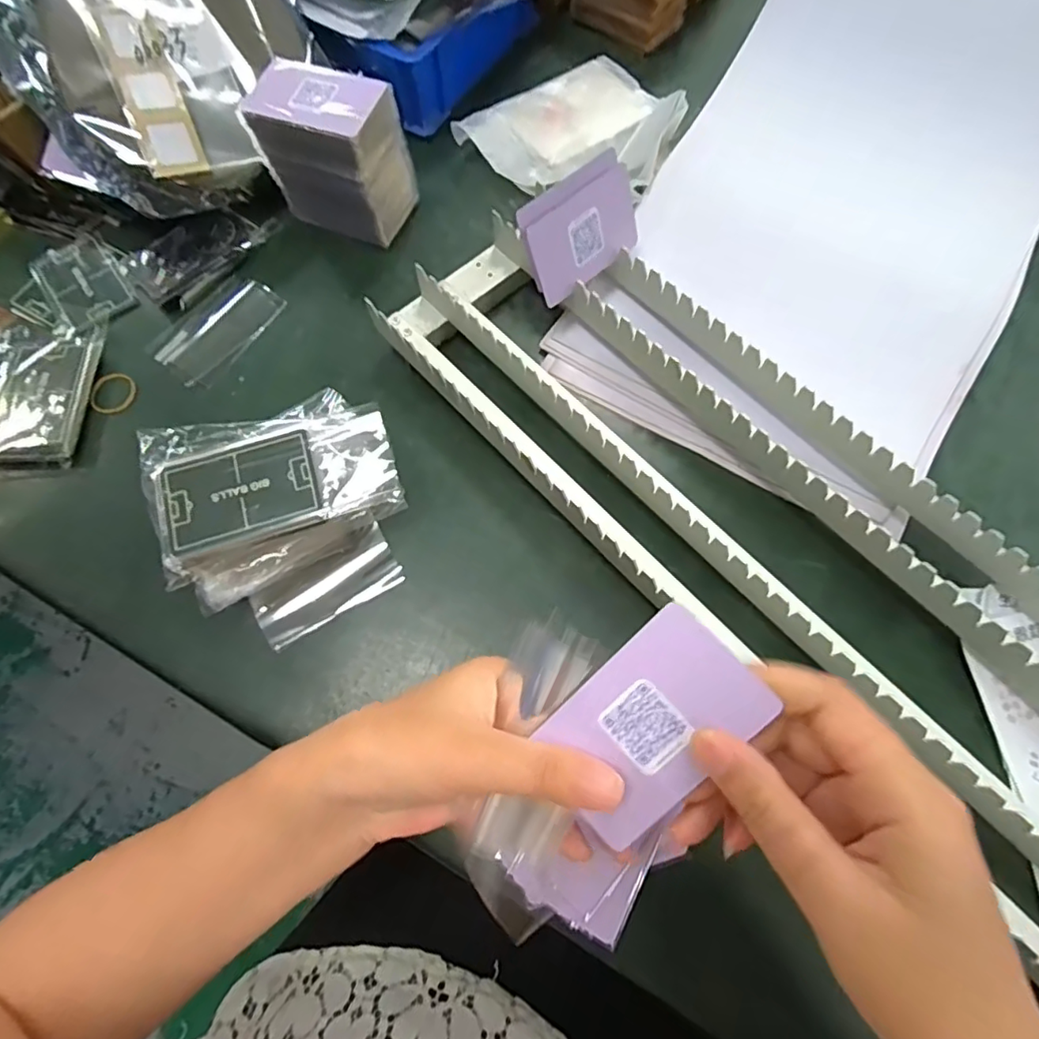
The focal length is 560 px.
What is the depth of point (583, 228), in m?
0.356
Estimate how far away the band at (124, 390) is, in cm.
40.1
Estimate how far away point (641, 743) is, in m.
0.210
